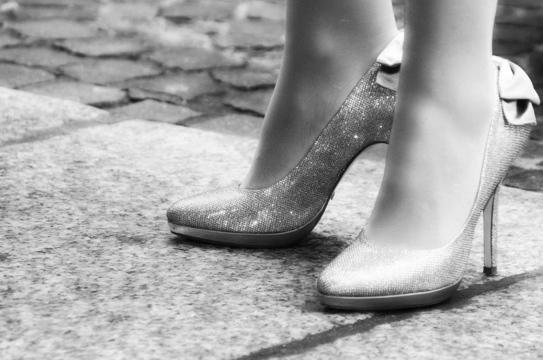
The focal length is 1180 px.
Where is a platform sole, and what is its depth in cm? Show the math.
Pixel: (248, 238)
Opposite edges: (172, 232), (313, 228)
Size in pixels = sqrt((313 - 172)^2 + (232 - 228)^2) = 141 px
Real size: about 11.7 cm
Depth = focal length * real size / size in pixels = 1180 * 11.7 / 141 = 97.9 cm
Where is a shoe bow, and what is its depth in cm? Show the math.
Pixel: (516, 93)
Opposite edges: (504, 59), (526, 123)
Size in pixels = sqrt((526 - 504)^2 + (123 - 59)^2) = 68 px
Real size: about 5.3 cm
Depth = focal length * real size / size in pixels = 1180 * 5.3 / 68 = 92.0 cm
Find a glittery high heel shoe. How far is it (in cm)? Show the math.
Pixel: (447, 262)
Opposite edges: (364, 309), (539, 100)
Size in pixels = sqrt((539 - 364)^2 + (309 - 100)^2) = 273 px
Real size: about 20.0 cm
Depth = focal length * real size / size in pixels = 1180 * 20.0 / 273 = 86.4 cm
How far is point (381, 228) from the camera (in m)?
0.882
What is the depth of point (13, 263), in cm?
91.3
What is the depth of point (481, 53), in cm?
87.5
